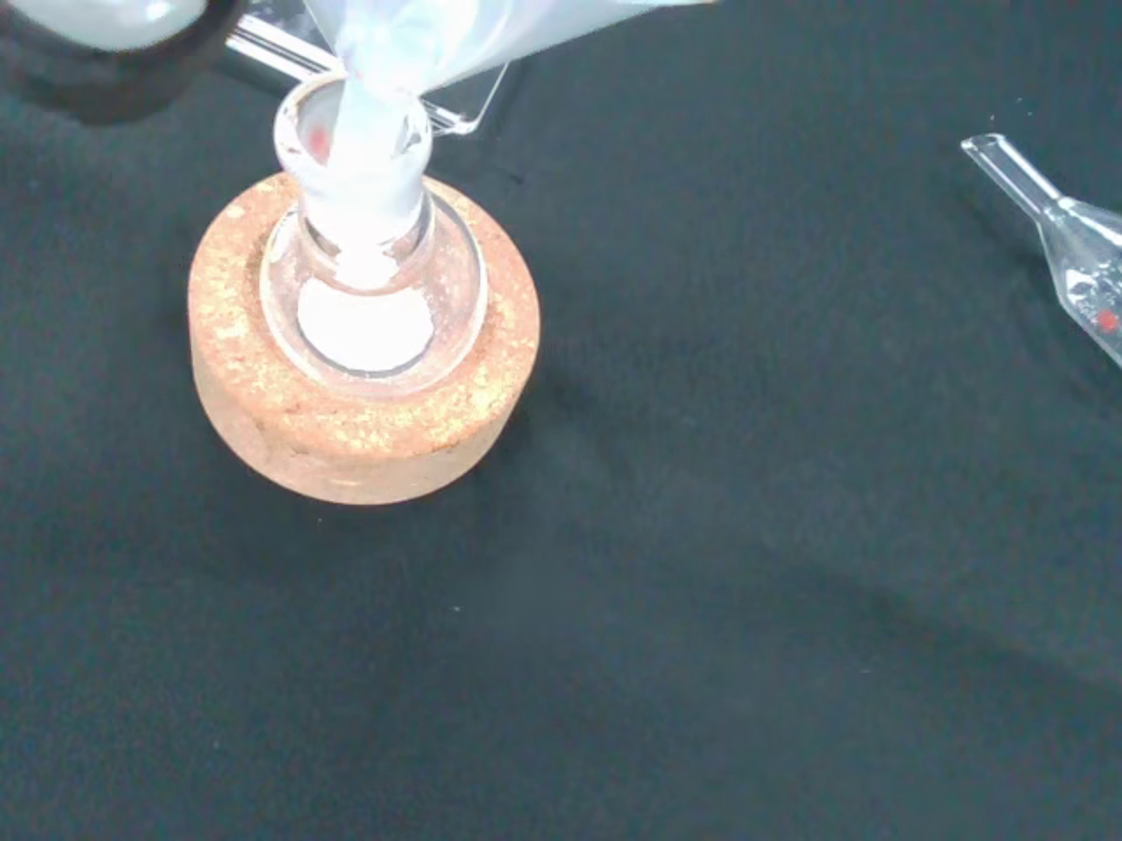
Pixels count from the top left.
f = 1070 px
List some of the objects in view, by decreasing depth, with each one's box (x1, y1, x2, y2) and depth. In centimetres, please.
clear glass funnel: [962, 135, 1122, 364]; 34.5 cm
clear plastic tray: [226, 0, 508, 135]; 30.3 cm
round bottom glass flask: [259, 74, 487, 398]; 22.9 cm
cork ring stand: [188, 173, 540, 505]; 22.8 cm

